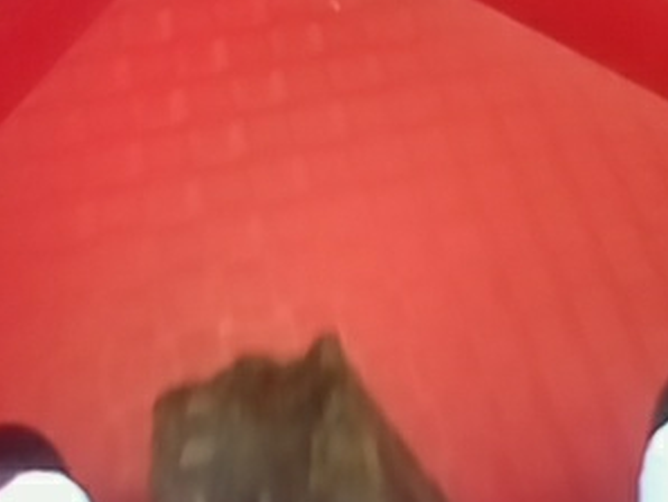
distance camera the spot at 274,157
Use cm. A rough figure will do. 12
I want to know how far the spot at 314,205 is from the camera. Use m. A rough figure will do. 0.12
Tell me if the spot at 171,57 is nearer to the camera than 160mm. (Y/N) Y
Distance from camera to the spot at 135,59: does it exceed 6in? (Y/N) N
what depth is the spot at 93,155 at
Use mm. 118
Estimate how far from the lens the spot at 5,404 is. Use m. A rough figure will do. 0.11
